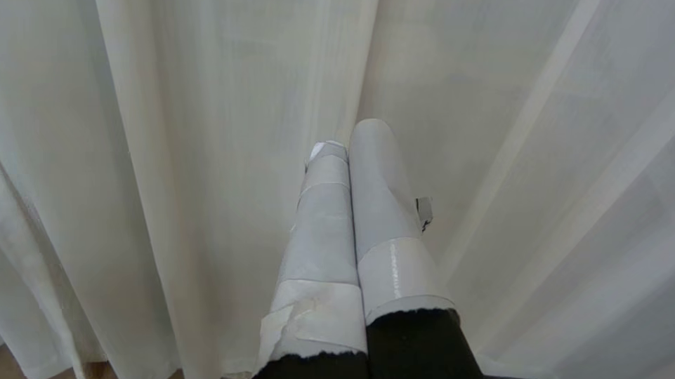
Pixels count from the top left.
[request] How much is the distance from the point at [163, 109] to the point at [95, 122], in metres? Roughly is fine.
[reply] 0.08
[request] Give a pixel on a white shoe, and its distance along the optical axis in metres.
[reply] No white shoe in this image.
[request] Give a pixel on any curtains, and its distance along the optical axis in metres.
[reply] [175, 102], 0.51 m
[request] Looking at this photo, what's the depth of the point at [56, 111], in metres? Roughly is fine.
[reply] 0.48
